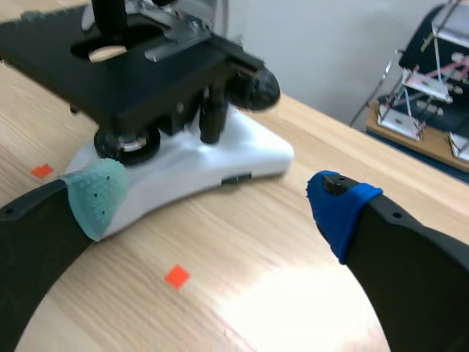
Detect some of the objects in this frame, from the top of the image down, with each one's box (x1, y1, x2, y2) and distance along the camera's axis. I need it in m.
- orange square sticker: [32, 164, 53, 179]; 0.347 m
- orange square sticker: [165, 265, 190, 290]; 0.293 m

